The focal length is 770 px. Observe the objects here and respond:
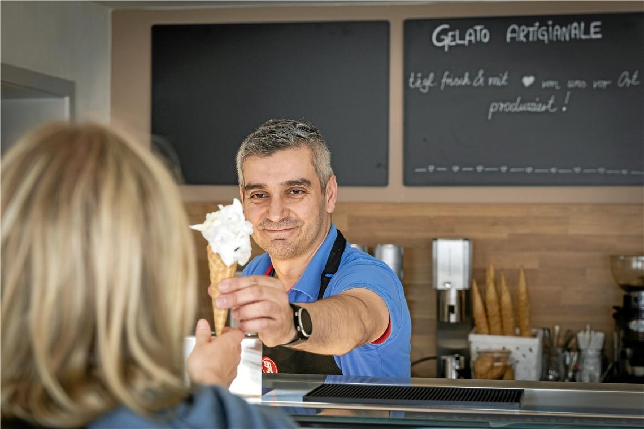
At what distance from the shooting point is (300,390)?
1230mm

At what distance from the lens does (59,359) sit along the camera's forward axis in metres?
0.64

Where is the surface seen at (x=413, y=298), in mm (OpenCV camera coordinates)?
(372, 340, 3123)

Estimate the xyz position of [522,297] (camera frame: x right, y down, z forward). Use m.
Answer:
(0.75, 0.31, 2.89)

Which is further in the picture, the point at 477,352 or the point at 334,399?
the point at 477,352

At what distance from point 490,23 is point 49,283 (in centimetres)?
268

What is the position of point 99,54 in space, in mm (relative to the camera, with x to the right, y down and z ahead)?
(-938, -676, 3254)

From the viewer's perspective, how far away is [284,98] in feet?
10.5

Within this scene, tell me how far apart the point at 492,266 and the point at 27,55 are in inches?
74.2

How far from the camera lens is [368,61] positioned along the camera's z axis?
3.11m

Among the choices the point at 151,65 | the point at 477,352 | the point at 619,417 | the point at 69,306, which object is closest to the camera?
the point at 69,306

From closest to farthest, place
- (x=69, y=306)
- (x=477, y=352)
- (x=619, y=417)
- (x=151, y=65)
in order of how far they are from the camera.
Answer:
(x=69, y=306) → (x=619, y=417) → (x=477, y=352) → (x=151, y=65)

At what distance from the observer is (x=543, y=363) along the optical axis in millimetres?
2914

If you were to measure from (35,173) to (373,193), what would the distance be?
2.51 meters

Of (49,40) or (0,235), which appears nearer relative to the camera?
(0,235)

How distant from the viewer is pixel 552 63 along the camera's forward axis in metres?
3.00

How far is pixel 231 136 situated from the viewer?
323 cm

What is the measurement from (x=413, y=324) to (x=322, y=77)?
42.3 inches

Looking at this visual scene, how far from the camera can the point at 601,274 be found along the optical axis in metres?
3.01

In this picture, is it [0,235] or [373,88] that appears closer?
[0,235]

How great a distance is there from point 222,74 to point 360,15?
625 mm

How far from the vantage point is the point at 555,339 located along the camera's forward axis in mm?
2982

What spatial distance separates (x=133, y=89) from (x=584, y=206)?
75.6 inches
